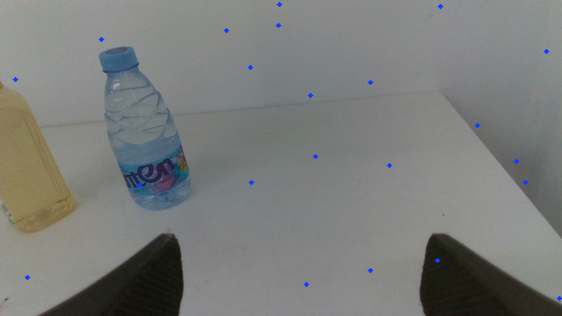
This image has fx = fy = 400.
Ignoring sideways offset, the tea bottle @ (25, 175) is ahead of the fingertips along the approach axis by 26 cm.
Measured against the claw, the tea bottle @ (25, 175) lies left.
